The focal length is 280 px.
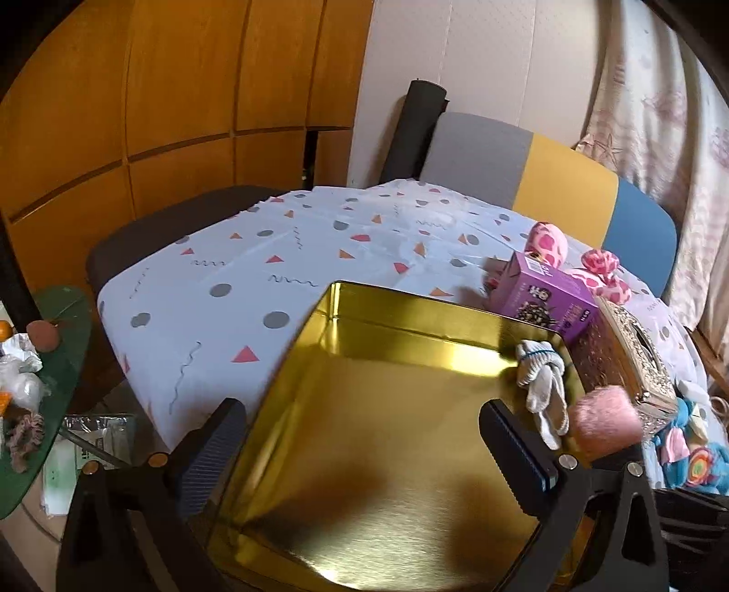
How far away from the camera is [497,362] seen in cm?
29.2

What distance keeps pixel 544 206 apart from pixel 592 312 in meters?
0.752

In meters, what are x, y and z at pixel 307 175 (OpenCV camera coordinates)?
(-0.250, -0.652, 1.147)

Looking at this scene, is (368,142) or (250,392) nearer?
(250,392)

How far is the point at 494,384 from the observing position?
269 millimetres

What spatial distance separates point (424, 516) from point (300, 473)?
0.098 metres

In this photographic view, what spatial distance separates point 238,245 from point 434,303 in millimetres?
350

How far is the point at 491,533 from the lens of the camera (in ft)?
0.495

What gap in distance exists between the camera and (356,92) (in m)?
1.088

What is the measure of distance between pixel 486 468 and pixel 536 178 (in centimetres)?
98.2

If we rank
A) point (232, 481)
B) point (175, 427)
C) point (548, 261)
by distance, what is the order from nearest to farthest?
point (232, 481), point (175, 427), point (548, 261)

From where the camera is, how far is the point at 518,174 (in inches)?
31.01

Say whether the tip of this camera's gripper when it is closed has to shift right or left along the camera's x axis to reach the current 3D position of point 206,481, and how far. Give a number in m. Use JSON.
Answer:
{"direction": "left", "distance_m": 0.049}

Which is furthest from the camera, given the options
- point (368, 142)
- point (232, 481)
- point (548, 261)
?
point (368, 142)

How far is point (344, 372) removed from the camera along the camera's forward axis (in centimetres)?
26.4

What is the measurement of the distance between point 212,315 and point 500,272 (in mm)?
467

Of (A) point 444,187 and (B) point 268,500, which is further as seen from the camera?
(A) point 444,187

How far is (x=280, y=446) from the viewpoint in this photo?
0.196 meters

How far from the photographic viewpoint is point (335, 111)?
3.457 ft

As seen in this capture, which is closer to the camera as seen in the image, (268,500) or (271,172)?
(268,500)

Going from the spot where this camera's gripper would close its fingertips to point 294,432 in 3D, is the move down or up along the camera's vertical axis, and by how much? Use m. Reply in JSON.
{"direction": "down", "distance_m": 0.059}

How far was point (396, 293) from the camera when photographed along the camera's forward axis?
0.288m

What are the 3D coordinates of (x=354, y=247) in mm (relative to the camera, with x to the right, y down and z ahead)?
(-13, -118, 461)

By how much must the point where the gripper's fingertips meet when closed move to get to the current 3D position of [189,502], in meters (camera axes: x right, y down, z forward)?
(-0.049, 0.018, -0.076)

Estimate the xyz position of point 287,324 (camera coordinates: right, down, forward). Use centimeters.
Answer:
(-8.4, 0.8, 31.0)

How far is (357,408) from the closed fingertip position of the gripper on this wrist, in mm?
113

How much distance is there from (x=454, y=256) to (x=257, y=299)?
34.3cm
